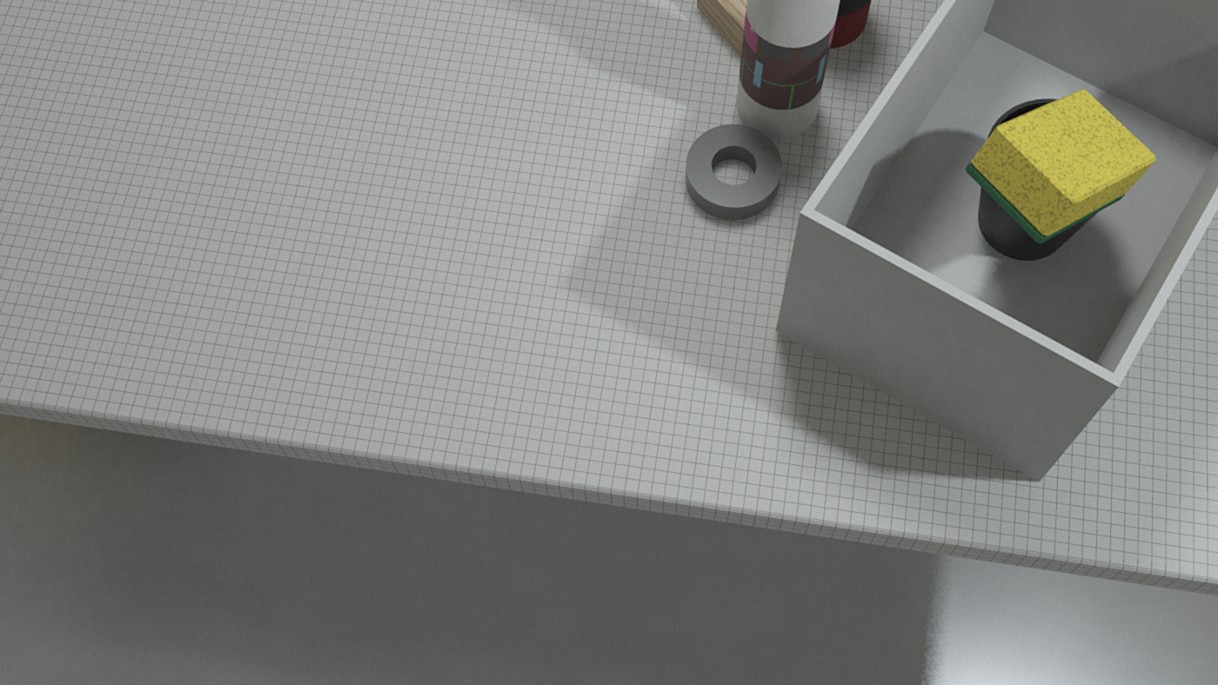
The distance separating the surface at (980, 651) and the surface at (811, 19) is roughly 83.2 centimeters.
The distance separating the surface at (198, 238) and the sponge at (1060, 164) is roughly 58.8 centimeters.
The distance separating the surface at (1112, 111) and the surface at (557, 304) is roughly 43.0 centimeters.
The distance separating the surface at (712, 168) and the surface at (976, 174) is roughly 22.2 centimeters.
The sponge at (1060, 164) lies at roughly 83.9 centimeters from the camera.
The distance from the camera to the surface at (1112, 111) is 103.6 centimeters.
